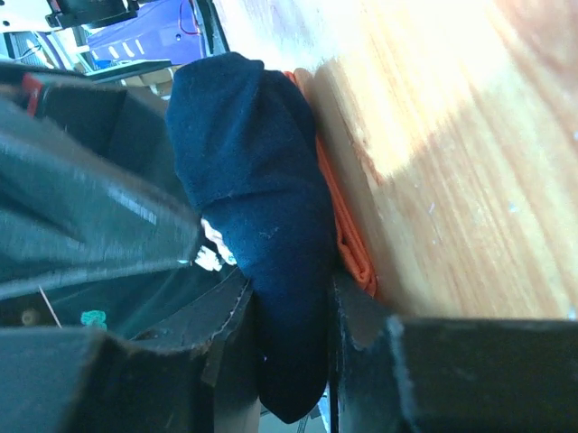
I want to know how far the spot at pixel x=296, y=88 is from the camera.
11.4 cm

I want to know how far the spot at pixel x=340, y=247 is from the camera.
12.0 cm

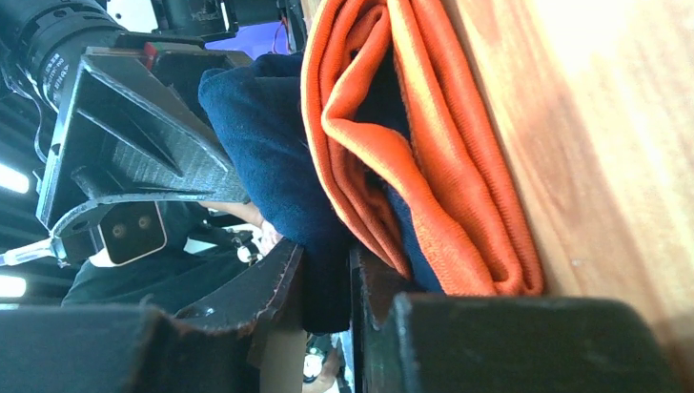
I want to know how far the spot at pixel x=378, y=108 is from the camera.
11.7 cm

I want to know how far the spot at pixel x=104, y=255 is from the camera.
25.3 cm

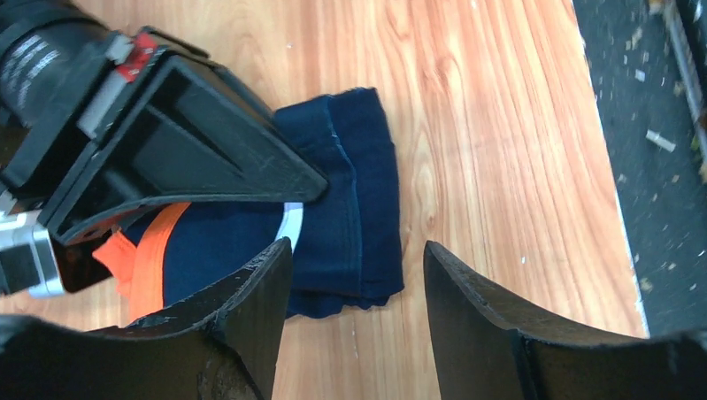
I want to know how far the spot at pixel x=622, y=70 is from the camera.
16.8 cm

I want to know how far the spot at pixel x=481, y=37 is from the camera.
17.4 cm

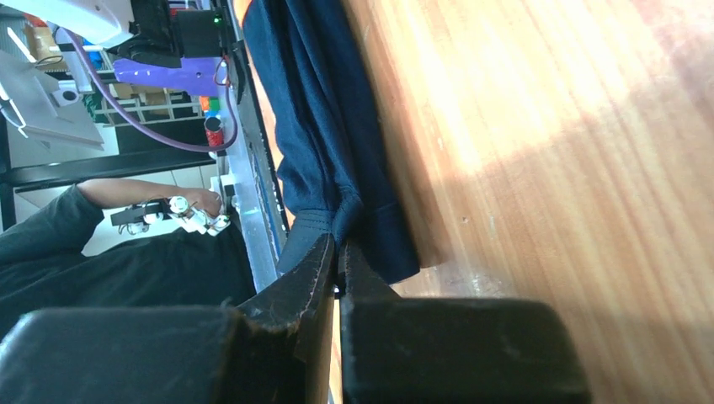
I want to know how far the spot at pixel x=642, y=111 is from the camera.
6.7 cm

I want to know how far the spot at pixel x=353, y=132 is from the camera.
15.8 cm

